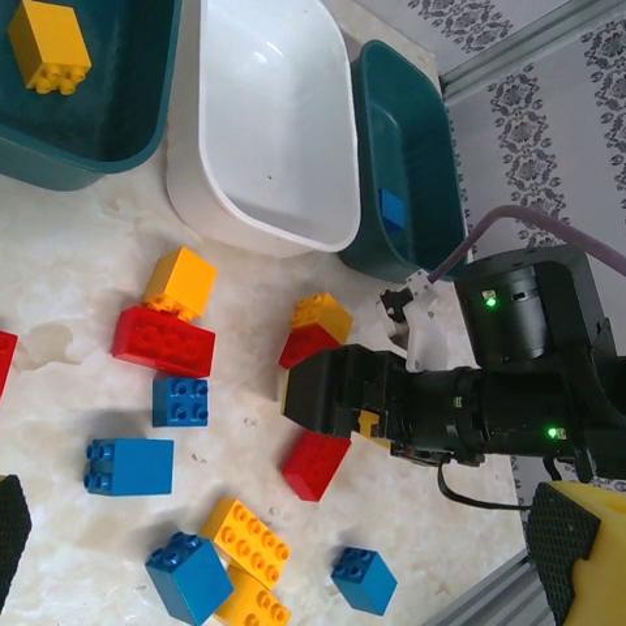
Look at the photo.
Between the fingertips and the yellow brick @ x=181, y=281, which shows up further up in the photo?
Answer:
In the photo, the yellow brick @ x=181, y=281 appears further up.
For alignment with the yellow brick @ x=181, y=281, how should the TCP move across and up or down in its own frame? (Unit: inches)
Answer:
In the tool frame, pointing the fingers straight at the yellow brick @ x=181, y=281 calls for a shift of 2.5 in to the left and 2.2 in down.
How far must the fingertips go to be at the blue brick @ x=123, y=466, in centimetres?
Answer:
Roughly 21.7 cm.
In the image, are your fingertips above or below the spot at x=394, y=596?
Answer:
The fingertips appear above the spot at x=394, y=596 in the image.
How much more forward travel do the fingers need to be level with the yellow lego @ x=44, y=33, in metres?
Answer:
I'd say 0.276 m.
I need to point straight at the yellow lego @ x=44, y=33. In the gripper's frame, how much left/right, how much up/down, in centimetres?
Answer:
To center the yellow lego @ x=44, y=33 on the tool axis, the gripper moves 13.9 cm to the left and 9.1 cm up.
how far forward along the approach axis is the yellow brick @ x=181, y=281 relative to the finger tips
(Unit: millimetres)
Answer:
246 mm more.
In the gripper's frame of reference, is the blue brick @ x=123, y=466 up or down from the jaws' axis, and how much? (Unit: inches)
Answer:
The gripper's vertical error to the blue brick @ x=123, y=466, expressed in its own frame, is 5.1 in down.
